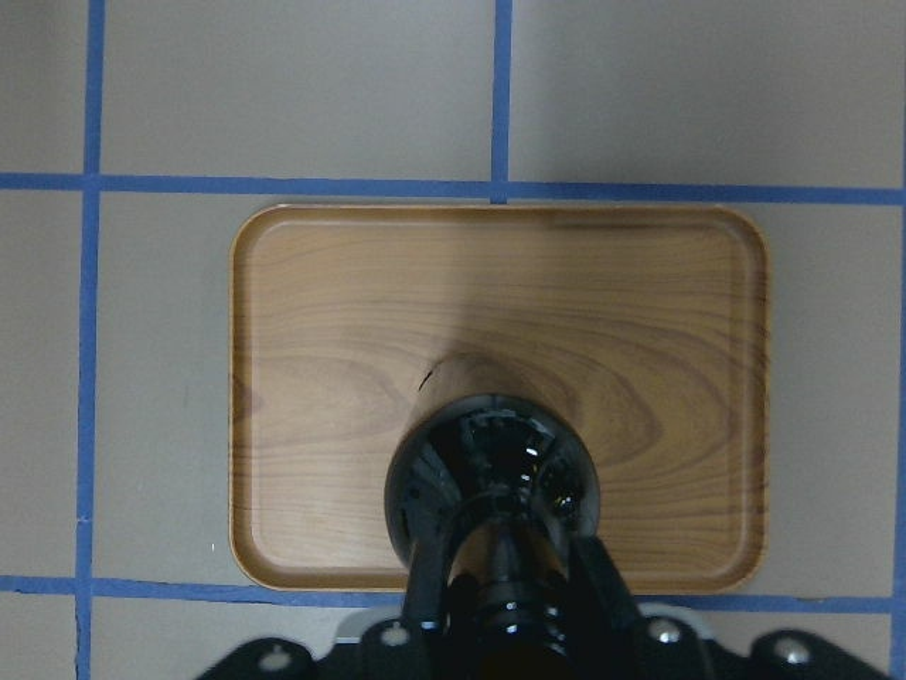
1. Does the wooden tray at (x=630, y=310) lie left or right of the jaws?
right
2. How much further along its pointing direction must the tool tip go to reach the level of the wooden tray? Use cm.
22.9 cm
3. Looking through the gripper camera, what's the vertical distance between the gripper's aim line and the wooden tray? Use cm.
up 5.2 cm
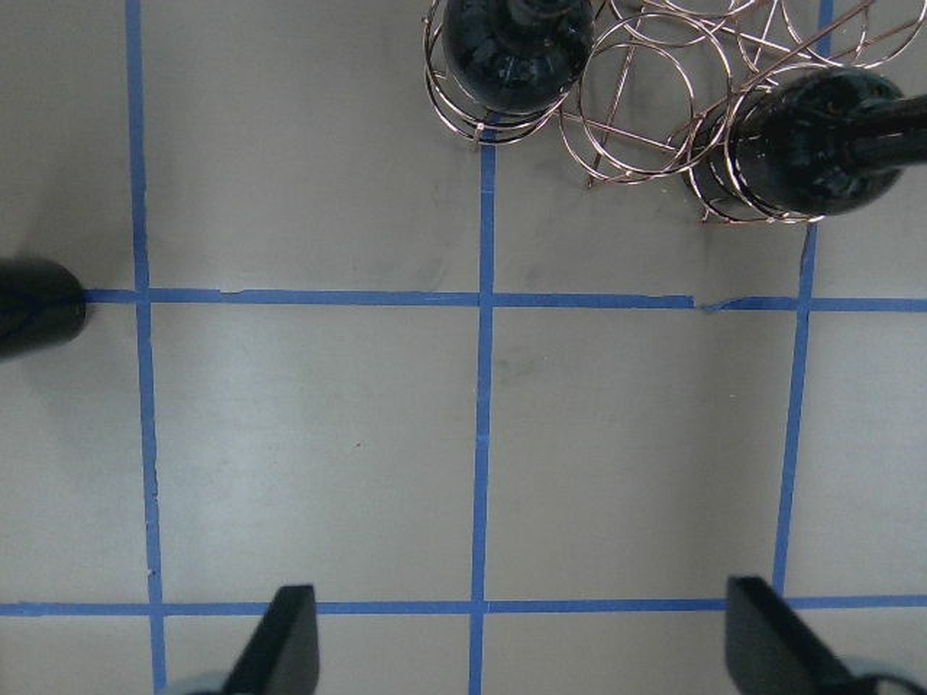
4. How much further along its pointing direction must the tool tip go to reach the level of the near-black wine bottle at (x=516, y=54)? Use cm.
14.9 cm
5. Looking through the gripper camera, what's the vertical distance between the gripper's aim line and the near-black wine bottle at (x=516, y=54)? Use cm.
up 17.4 cm
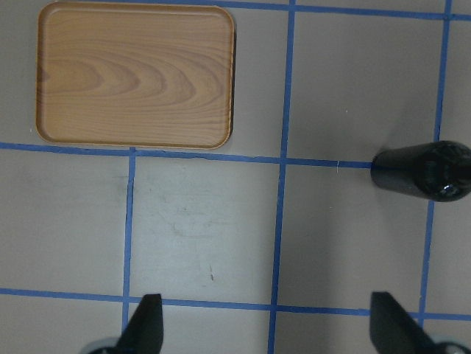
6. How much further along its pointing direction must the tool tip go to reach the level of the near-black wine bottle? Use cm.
22.4 cm
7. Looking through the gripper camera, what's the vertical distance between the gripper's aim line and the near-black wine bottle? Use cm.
up 4.2 cm
